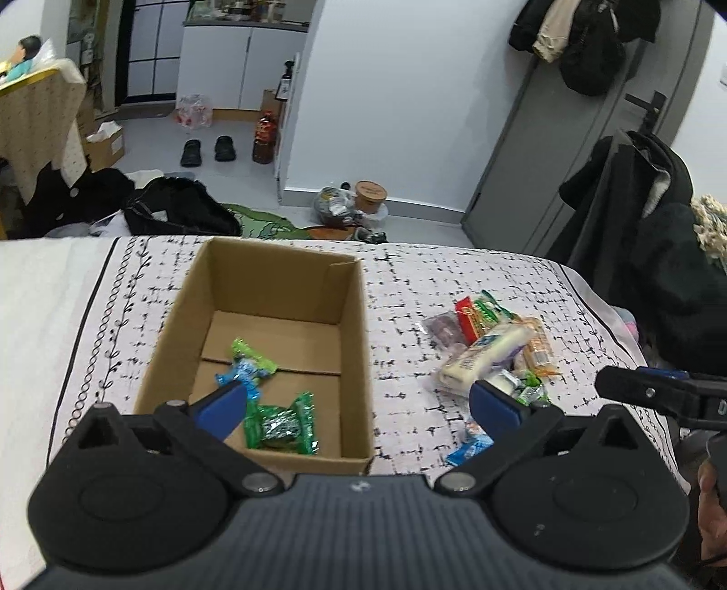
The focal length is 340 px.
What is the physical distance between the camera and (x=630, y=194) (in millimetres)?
453

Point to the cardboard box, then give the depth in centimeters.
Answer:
(272, 345), 34.8 centimeters

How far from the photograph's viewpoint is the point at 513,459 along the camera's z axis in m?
0.065

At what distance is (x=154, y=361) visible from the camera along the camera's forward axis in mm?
201

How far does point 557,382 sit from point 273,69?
2459 millimetres

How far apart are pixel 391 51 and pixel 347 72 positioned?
0.192 metres

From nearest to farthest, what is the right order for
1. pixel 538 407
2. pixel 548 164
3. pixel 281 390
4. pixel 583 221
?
pixel 538 407, pixel 281 390, pixel 583 221, pixel 548 164

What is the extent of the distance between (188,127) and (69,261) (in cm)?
202.2

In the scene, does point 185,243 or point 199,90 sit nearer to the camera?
point 185,243

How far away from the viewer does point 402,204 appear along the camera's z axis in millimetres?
1552

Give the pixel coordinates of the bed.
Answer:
[400, 282]

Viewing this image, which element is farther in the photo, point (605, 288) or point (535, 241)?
point (535, 241)

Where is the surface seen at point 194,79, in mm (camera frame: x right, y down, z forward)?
(-1155, -1563, 1780)

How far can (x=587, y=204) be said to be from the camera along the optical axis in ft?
2.195

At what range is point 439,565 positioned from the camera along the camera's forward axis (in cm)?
3.8

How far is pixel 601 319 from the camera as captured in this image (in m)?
0.515

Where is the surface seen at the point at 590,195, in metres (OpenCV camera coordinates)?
(0.573, -0.265, 0.667)

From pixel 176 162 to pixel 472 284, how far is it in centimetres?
168.5

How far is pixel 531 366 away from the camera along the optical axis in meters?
0.401
